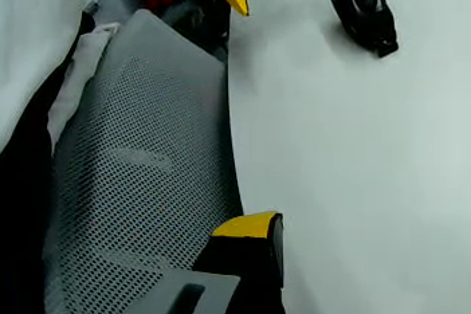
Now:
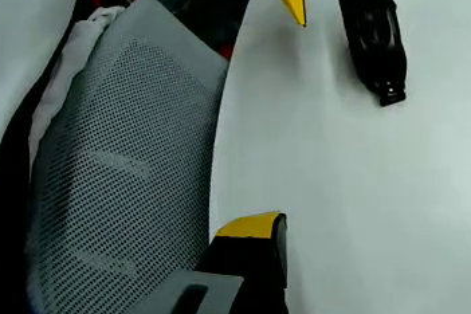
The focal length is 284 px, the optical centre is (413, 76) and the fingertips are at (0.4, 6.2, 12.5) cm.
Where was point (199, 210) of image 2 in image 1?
[226, 199]
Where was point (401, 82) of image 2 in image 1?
[393, 34]
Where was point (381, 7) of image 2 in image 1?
out of view
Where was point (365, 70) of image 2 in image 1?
[360, 31]
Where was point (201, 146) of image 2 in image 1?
[218, 137]
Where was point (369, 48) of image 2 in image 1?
[362, 11]
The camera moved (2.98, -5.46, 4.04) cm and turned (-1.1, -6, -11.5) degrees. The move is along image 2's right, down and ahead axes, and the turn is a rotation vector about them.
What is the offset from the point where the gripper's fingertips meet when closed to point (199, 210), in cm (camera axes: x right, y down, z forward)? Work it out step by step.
Match in image 1: (226, 199)
Lens distortion: too large to triangulate
Estimated depth ≈ 19.3 cm
Right of the camera ≈ -20.6 cm
Down from the camera ≈ 12.9 cm
From the fingertips = (right, down, depth) − fingertips = (-20.6, 12.9, 19.3) − (0.4, 6.2, 12.5) = (-21.0, 6.7, 6.8) cm
If I closed now, would that point be between the fingertips? no
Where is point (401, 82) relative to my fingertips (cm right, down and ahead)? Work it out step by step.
Match in image 1: (393, 34)
Lens distortion: small
With the camera's turn undone = (393, 34) rotated by (1.1, 6, 11.5) degrees = (432, 28)
Disparity in y = 28 − 82 = -54 px
Pixels from centre = 28 − 76 = -48 px
Depth = (focal length × move down − pixels from centre × move ahead) / disparity = (284 × (-5.46) − (-48) × 4.04) / (-54) = (-1550.64 − (-193.92)) / (-54) = -1356.72 / (-54) = 25.1 cm
Right of the camera = (x − centre x) × depth / focal length = (401 − 413) × 25.1 / 284 = -1.1 cm
Down from the camera = (y − centre y) × depth / focal length = (82 − 76) × 25.1 / 284 = 0.5 cm
From the fingertips = (right, down, depth) − fingertips = (-1.1, 0.5, 25.1) − (0.4, 6.2, 12.5) = (-1.5, -5.7, 12.6) cm
If I closed now, would that point be between the fingertips? no
